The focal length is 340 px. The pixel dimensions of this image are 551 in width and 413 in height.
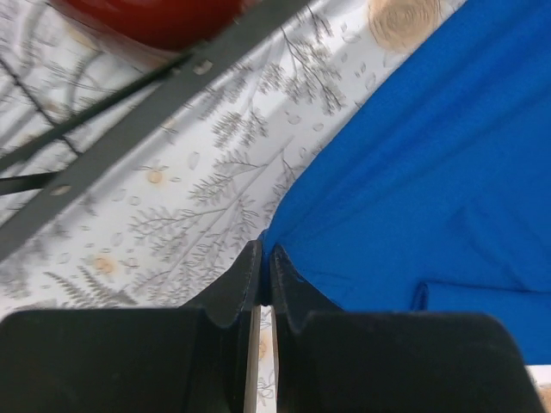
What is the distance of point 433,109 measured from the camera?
18.1 cm

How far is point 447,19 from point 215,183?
166 millimetres

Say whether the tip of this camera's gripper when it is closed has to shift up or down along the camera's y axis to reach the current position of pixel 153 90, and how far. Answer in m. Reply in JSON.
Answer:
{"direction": "up", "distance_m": 0.067}

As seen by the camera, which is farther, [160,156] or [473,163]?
[160,156]

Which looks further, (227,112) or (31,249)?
(31,249)

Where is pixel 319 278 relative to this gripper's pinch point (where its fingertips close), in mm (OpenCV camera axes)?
(30, 20, 39)

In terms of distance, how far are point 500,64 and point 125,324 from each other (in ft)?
0.723

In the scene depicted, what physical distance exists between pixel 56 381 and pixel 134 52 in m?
0.176

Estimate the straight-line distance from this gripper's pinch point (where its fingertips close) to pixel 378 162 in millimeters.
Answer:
84

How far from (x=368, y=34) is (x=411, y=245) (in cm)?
12.4

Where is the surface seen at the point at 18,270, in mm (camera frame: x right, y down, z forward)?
(-186, 45, 247)

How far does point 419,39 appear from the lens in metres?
0.191

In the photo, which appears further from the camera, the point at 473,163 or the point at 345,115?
the point at 345,115

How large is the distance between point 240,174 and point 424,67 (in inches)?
4.81

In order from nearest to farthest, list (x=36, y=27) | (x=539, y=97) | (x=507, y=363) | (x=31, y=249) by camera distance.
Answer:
1. (x=507, y=363)
2. (x=539, y=97)
3. (x=36, y=27)
4. (x=31, y=249)

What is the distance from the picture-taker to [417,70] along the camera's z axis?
0.604 feet

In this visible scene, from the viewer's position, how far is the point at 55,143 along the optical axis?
220 mm

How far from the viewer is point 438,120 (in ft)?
0.594

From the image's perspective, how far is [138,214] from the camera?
230 mm

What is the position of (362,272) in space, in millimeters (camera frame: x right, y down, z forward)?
(54, 36, 192)

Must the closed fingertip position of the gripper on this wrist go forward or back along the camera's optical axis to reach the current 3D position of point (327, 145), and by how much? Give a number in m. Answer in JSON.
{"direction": "forward", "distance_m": 0.050}

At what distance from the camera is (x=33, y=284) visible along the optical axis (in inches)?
9.81

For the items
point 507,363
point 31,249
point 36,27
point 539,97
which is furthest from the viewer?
point 31,249

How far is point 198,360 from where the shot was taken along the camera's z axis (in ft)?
0.143

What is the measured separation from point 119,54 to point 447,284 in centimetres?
22.6

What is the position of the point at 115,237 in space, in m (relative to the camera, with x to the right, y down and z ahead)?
(-0.107, 0.019, 0.235)

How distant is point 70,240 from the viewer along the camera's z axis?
23.8cm
